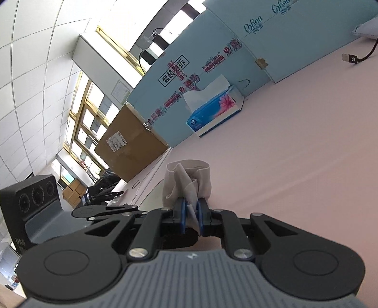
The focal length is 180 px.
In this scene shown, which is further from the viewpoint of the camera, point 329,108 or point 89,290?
point 329,108

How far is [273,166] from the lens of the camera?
0.616 feet

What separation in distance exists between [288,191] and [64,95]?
3.904m

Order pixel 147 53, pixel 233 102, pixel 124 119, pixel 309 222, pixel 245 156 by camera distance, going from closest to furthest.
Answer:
pixel 309 222 → pixel 245 156 → pixel 233 102 → pixel 147 53 → pixel 124 119

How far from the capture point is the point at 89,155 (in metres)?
4.486

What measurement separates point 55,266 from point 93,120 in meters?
4.303

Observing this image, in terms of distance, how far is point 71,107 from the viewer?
3.450 m

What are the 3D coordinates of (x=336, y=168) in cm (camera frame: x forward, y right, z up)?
(11.4, 12.6, -1.1)

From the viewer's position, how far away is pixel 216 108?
1.488ft

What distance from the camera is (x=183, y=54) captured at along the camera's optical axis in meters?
0.496

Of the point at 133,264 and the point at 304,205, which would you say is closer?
the point at 133,264

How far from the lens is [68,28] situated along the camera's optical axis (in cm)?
149.5

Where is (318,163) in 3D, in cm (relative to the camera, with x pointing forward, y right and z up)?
(13.6, 12.1, -0.8)

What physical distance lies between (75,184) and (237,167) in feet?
19.518

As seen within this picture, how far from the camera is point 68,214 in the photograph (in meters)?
0.176

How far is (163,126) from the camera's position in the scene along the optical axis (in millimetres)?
691

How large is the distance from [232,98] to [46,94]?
10.622 ft
